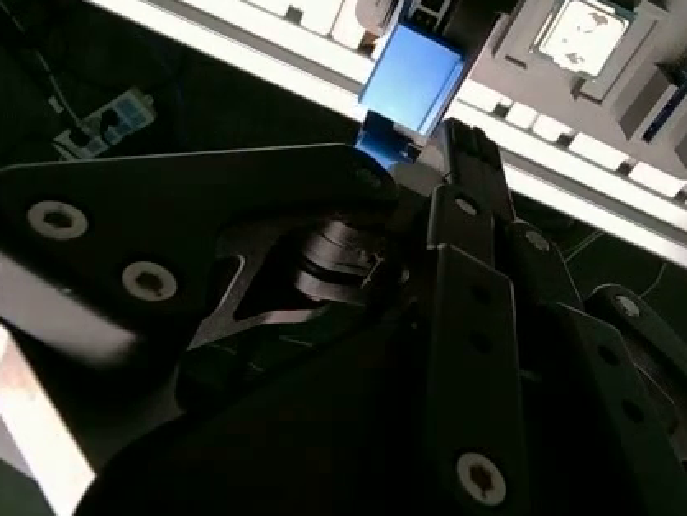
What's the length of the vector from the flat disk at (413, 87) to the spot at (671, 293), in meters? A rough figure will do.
1.46 meters
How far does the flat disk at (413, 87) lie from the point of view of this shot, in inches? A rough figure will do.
Somewhere near 7 inches.
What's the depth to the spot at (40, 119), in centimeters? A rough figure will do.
Around 134 centimeters.
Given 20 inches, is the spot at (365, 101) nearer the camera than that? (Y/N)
Y.
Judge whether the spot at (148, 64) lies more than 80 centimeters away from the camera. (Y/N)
Y.
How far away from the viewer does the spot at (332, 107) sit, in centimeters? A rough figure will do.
Roughly 35 centimeters.
